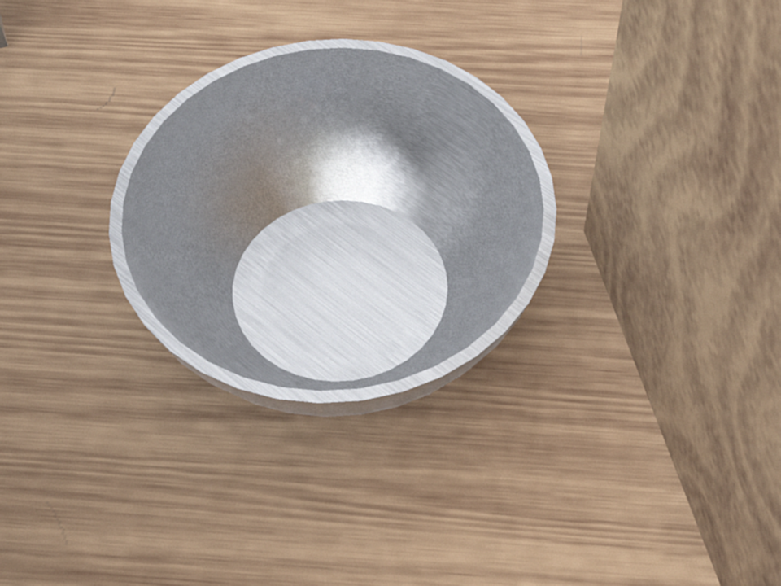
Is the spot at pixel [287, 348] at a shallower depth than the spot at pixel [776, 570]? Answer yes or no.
No.

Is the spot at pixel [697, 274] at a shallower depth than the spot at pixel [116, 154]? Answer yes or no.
Yes.

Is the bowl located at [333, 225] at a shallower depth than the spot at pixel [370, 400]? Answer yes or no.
No.

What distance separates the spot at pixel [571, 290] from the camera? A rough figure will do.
373 mm.

